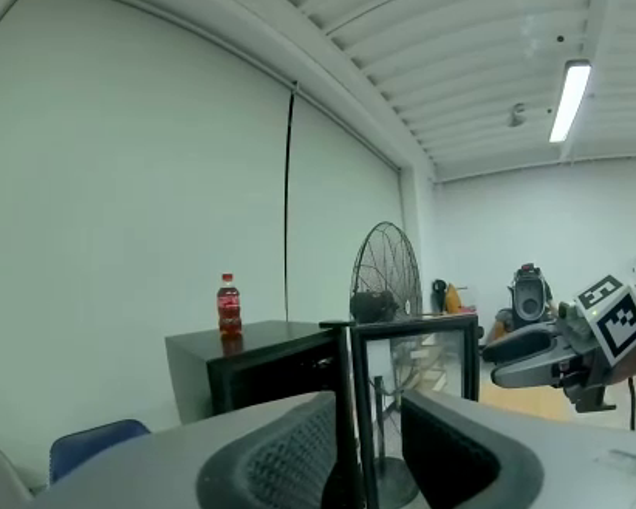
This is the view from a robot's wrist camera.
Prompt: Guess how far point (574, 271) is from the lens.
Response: roughly 2.02 m

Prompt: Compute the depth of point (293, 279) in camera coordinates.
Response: roughly 1.42 m

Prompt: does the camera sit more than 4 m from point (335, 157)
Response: no

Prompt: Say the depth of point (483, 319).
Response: roughly 2.71 m

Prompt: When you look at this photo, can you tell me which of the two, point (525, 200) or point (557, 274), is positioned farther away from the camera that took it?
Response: point (525, 200)

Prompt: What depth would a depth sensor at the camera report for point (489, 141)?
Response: roughly 2.48 m

